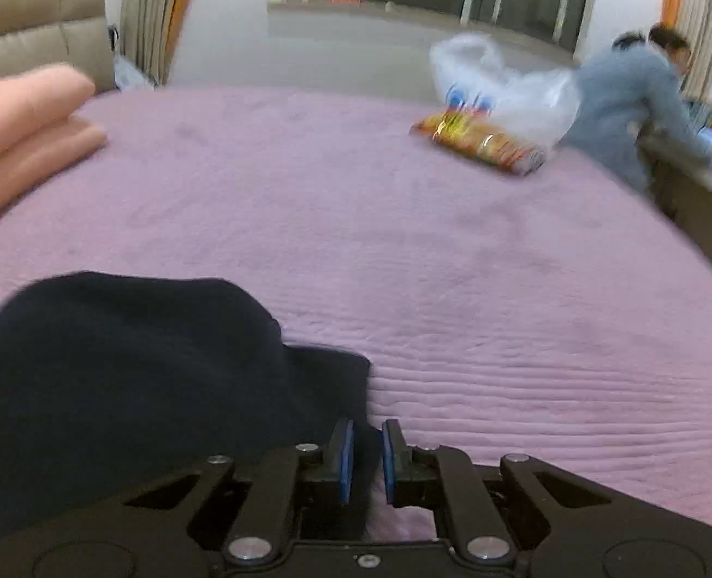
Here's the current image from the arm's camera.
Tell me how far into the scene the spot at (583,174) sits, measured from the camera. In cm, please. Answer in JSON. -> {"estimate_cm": 95.1}
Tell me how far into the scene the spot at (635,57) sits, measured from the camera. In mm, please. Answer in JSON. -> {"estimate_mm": 1092}
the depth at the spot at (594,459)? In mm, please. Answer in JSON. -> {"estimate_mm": 233}
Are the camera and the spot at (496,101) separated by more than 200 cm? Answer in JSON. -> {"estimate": false}
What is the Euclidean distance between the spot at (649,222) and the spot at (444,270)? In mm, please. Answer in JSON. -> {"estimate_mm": 699}
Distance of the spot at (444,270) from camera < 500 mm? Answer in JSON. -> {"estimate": true}
